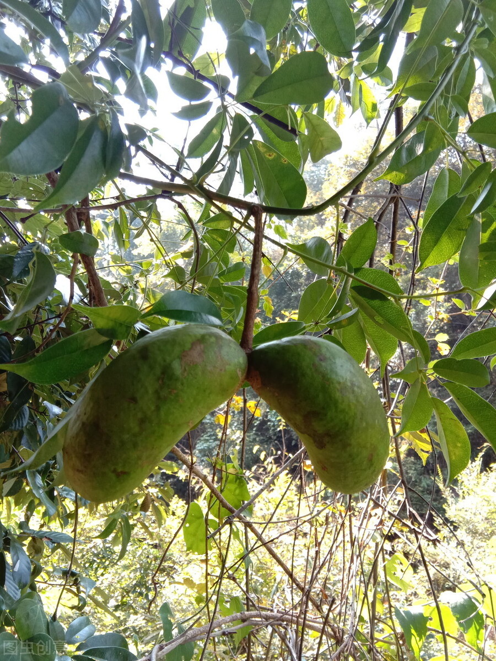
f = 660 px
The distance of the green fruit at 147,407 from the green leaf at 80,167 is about 0.13 m.
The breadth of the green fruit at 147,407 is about 0.05 m.
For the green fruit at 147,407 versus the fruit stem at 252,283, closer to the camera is the green fruit.
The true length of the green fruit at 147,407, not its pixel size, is 0.11 m.
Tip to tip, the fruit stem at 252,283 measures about 0.09 m.
